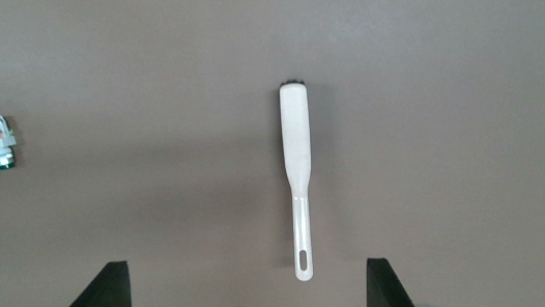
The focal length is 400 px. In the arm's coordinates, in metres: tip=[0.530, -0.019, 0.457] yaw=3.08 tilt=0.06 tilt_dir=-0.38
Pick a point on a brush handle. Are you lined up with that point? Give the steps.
Brush handle: at (300, 205)
Spot straight below the gripper: (281, 133)
Offset right in the image ≈ 0.027 m
Offset up in the image ≈ -0.107 m
Image right, in the arm's axes = (cos(yaw), sin(yaw)) = (cos(3.08), sin(3.08)) = (-0.998, 0.062)
Image up, in the arm's axes = (-sin(yaw), cos(yaw)) = (-0.062, -0.998)
Move = offset right · image right + offset up · image up = 0.027 · (-0.998, 0.062) + (-0.107) · (-0.062, -0.998) = (-0.020, 0.108) m
Target = tip + move = (0.530, -0.019) + (-0.020, 0.108) = (0.510, 0.089) m
Distance to move = √((-0.020)² + 0.108²) = 0.110 m
Lined up (within 0.02 m)? 0.110 ≥ 0.02, so no
